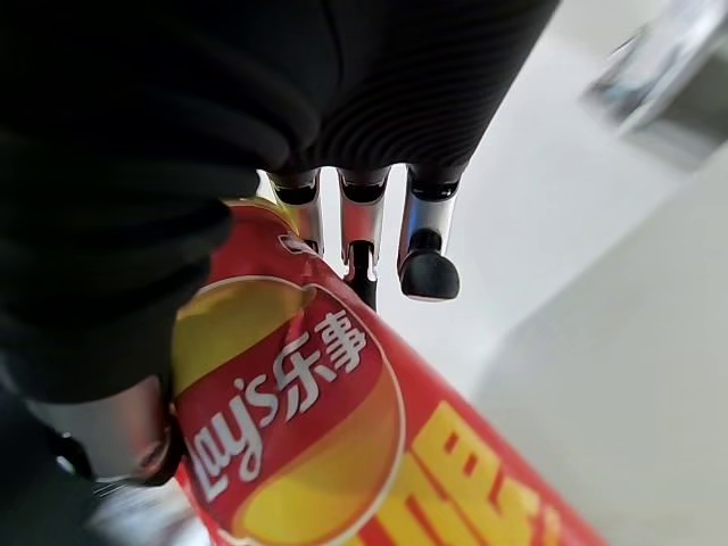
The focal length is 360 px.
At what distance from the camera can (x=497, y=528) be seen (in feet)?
0.239

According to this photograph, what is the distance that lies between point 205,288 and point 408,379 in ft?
0.181

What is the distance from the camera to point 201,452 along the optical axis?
0.077 m

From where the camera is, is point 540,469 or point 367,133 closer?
point 367,133

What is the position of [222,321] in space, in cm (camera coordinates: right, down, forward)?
(-3.0, 0.7, 8.7)

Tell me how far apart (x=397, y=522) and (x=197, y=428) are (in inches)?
1.80

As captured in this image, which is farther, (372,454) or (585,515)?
(585,515)

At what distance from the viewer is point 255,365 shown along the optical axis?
0.083 meters

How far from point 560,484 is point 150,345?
0.442 m

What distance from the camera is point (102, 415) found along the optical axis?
69mm

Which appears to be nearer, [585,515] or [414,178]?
[414,178]

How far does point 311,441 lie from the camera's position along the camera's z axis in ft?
0.248

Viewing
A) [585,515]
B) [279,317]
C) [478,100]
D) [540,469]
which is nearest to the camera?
[478,100]

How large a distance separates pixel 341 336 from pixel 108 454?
5.5 centimetres

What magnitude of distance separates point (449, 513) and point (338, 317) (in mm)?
47

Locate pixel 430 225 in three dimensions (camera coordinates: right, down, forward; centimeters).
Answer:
(3.0, -2.4, 13.1)

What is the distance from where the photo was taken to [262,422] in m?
0.078

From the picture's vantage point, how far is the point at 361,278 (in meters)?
0.147

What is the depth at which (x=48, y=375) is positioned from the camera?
61 mm

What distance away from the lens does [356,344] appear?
0.279 feet

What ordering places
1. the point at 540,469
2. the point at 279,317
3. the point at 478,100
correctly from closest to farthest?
the point at 478,100 < the point at 279,317 < the point at 540,469

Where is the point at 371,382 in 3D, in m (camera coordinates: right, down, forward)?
(0.005, 0.021, 0.081)
